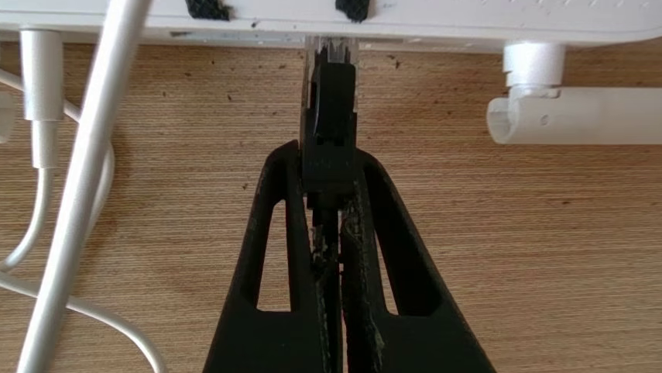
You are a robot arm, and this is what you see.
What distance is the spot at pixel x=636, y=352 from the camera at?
around 0.181 m
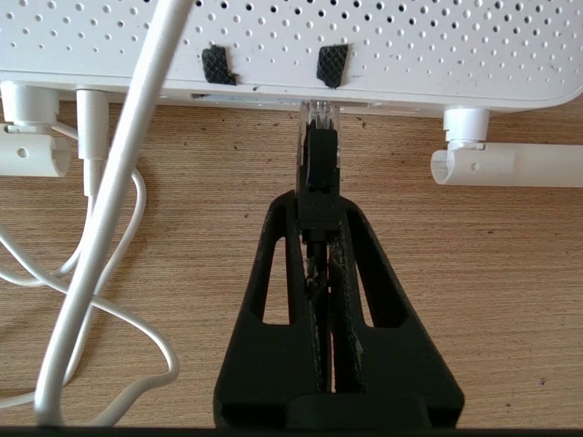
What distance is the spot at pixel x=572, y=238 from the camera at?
around 0.171 m
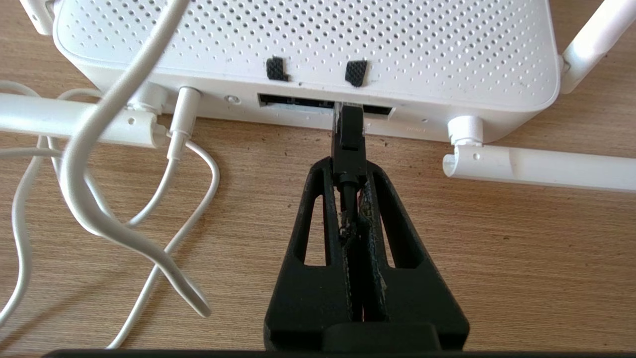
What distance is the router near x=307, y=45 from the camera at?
around 0.128 m
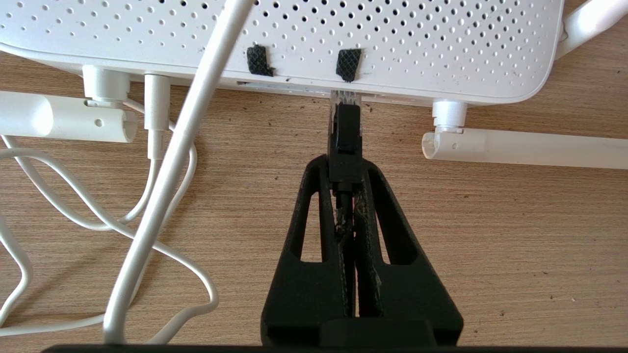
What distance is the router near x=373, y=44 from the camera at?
around 0.112 m
